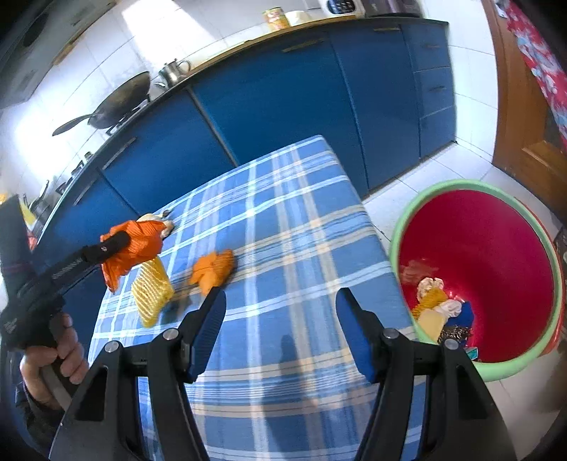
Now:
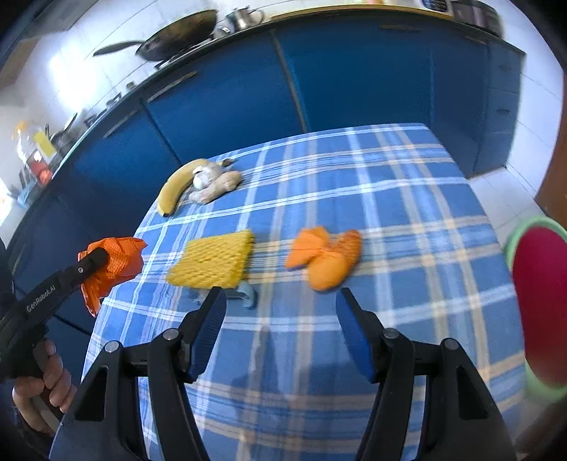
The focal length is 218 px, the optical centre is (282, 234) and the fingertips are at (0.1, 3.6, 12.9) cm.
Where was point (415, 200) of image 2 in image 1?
[287, 211]
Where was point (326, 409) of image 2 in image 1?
[216, 380]
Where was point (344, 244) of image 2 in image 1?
[215, 262]
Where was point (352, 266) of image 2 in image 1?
[225, 276]
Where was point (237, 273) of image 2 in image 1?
[166, 295]
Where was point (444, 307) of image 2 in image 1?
[300, 296]
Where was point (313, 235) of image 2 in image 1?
[205, 259]
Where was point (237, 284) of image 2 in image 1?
[166, 303]
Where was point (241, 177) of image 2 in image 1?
[173, 224]
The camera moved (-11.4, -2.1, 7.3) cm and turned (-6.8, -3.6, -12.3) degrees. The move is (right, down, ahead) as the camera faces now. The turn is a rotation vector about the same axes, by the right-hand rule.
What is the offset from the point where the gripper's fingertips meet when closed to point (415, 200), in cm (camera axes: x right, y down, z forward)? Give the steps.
Same point in image 1: (287, 211)
Lens distortion: too large to triangulate
Estimated depth: about 20.8 cm
Right of the camera: about 14.9 cm
Down from the camera: about -3.9 cm
Offset = (right, down, depth) - fingertips = (14.9, -3.9, 20.8) - (0.1, 3.6, 12.9) = (14.8, -7.5, 7.9) cm
Between the fingers? no
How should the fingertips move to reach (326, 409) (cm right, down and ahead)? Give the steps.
Same point in image 1: (216, 380)
Lens distortion: too large to triangulate
Estimated depth: about 12.0 cm
Right of the camera: about 3.3 cm
Down from the camera: about 12.8 cm
Offset = (right, down, depth) - fingertips = (3.3, 12.8, 12.0) - (0.1, 3.6, 12.9) = (3.2, 9.2, -0.9) cm
Between the fingers? no
